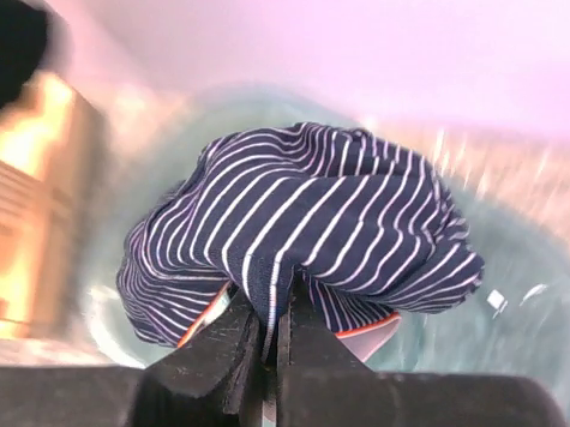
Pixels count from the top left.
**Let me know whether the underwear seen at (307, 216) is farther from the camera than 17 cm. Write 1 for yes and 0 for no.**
0

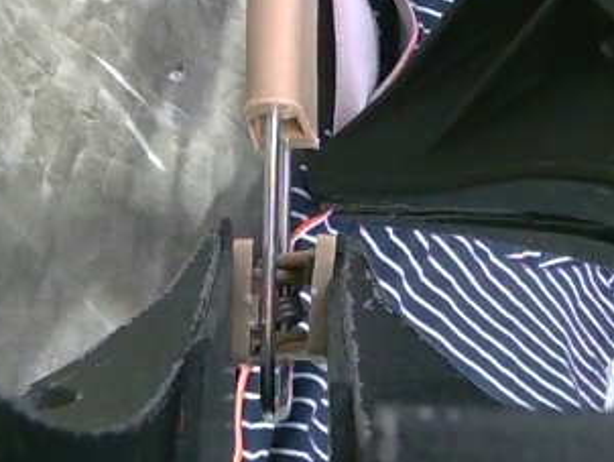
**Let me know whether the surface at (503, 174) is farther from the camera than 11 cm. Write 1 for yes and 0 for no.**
1

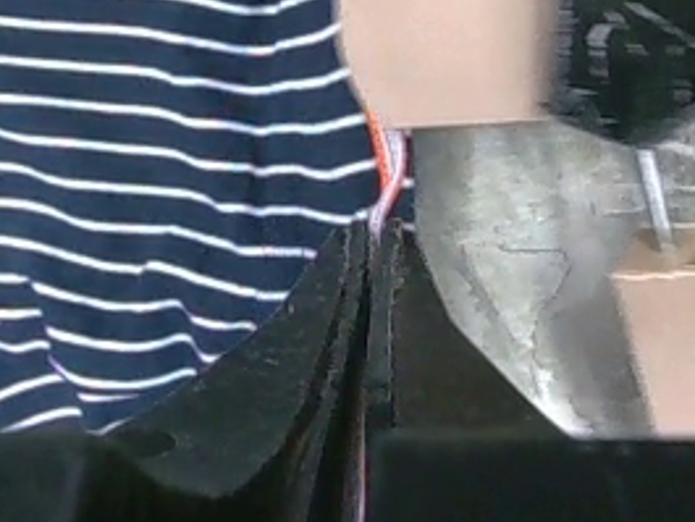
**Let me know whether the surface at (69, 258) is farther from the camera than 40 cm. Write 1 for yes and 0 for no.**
0

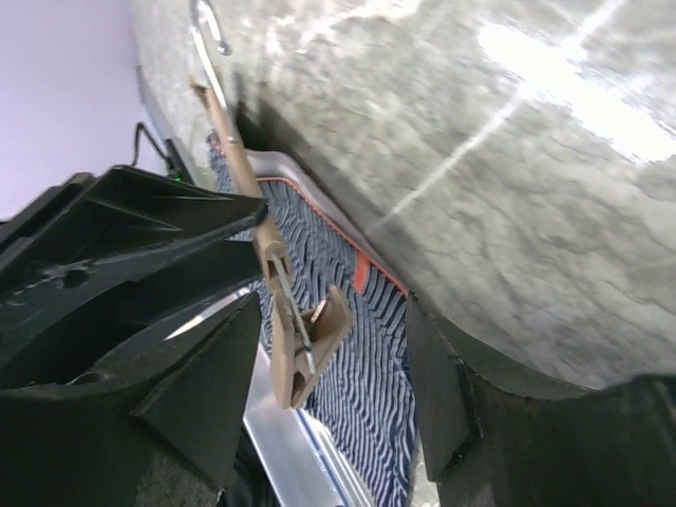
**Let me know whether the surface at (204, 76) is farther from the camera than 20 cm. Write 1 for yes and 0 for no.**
1

